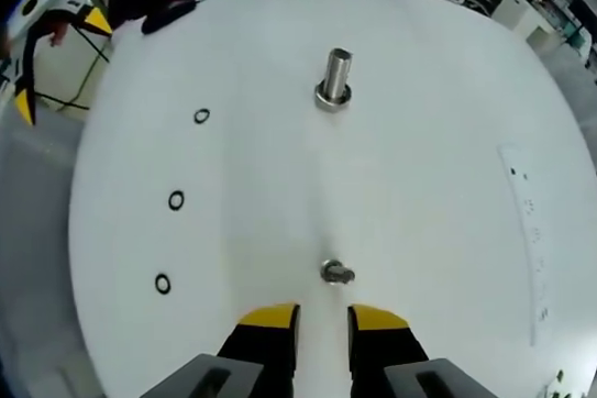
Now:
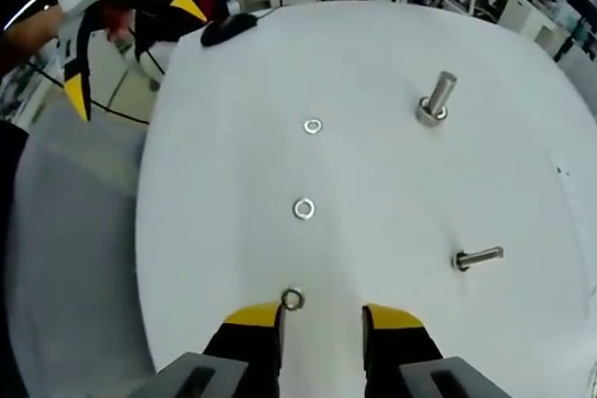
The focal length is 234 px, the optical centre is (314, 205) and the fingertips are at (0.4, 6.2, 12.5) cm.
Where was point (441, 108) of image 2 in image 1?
[340, 91]
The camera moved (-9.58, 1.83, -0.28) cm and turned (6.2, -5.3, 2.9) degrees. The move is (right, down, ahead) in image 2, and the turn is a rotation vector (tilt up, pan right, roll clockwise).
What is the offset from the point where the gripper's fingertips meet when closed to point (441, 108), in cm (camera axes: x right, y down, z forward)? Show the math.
Same point in image 1: (340, 91)
Lens distortion: too large to triangulate
Depth ~ 20.6 cm
Right of the camera ~ 13.5 cm
Down from the camera ~ -10.3 cm
Offset = (right, down, depth) - fingertips = (13.5, -10.3, 20.6) - (0.4, 6.2, 12.5) = (13.1, -16.5, 8.1) cm
Between the fingers? no
